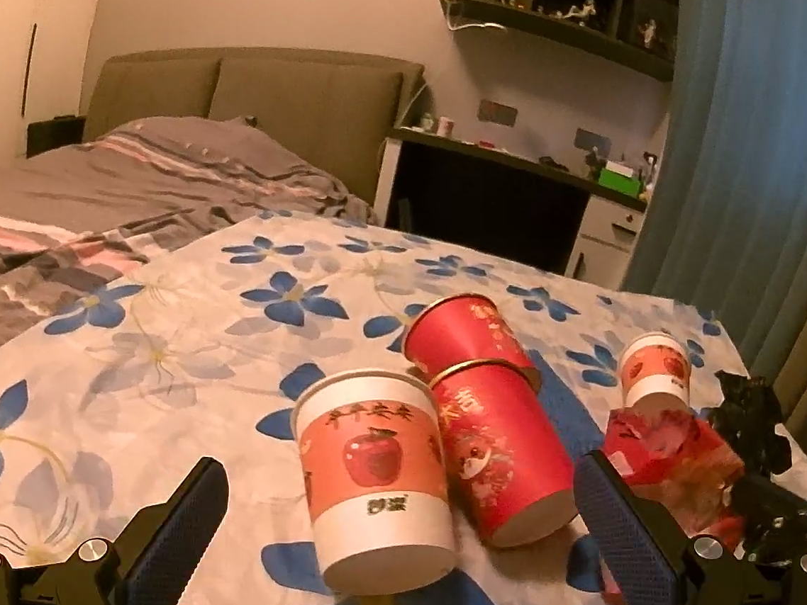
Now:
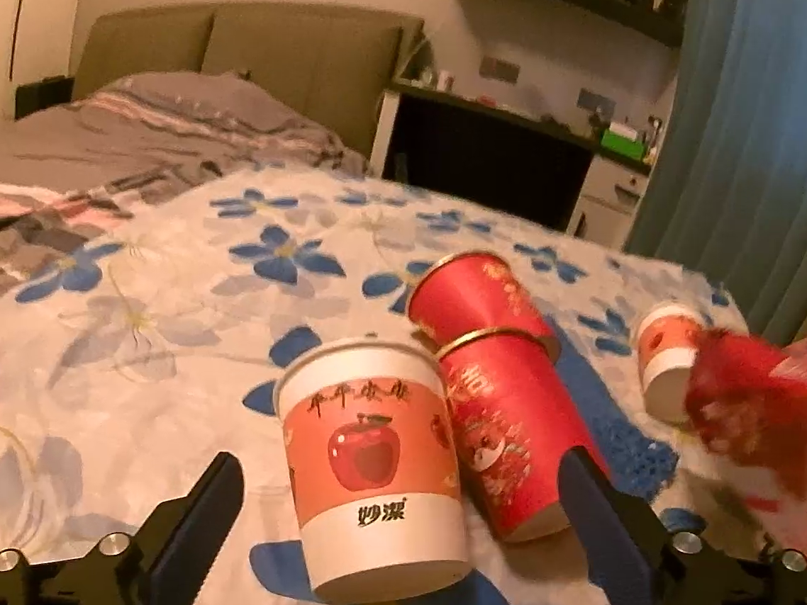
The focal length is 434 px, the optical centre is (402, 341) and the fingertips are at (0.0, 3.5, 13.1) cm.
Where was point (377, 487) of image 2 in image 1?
[384, 485]
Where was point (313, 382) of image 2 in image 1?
[328, 403]
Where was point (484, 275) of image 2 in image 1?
[471, 315]
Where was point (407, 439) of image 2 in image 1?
[408, 449]
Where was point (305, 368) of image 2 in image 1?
[320, 392]
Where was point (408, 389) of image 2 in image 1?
[409, 410]
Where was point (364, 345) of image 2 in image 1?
[370, 374]
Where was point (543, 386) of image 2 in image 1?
[527, 409]
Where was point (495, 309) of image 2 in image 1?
[480, 345]
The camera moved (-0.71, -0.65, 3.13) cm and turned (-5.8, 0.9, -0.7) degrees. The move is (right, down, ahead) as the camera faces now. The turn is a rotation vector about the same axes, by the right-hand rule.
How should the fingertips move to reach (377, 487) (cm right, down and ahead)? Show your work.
Same point in image 1: (384, 485)
Lens distortion: small
With the camera's turn undone = (384, 485) rotated by (5.8, -0.9, 0.7) degrees = (376, 437)
Parallax in y = 437 - 487 = -50 px
Pixels from centre = 437 - 341 = 96 px
Depth = (focal length · move down - pixels from centre · move ahead) / parallax = (434 · (-0.65) - 96 · 3.13) / (-50) = (-282.1 - 300.48) / (-50) = -582.58 / (-50) = 11.7 cm
Right of the camera ≈ -0.7 cm
Down from the camera ≈ 4.1 cm
From the fingertips = (right, down, depth) - fingertips = (-0.7, 4.1, 11.7) - (0.0, 3.5, 13.1) = (-0.7, 0.6, -1.4) cm
Would closing now pinch that exact spot? yes
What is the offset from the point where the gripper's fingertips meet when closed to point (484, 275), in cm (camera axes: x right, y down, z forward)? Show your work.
Same point in image 1: (471, 315)
Lens distortion: small
With the camera's turn undone = (471, 315) rotated by (5.8, -0.9, 0.7) degrees = (465, 271)
Parallax in x = 465 - 484 = -19 px
Pixels from centre = 465 - 402 = 63 px
Depth = (focal length · move right - pixels from centre · move ahead) / parallax = (434 · (-0.71) - 63 · 3.13) / (-19) = (-308.14 - 197.19) / (-19) = -505.33 / (-19) = 26.6 cm
Right of the camera ≈ 5.2 cm
Down from the camera ≈ -4.1 cm
From the fingertips = (right, down, depth) - fingertips = (5.2, -4.1, 26.6) - (0.0, 3.5, 13.1) = (5.2, -7.6, 13.5) cm
Would closing now pinch that exact spot? no
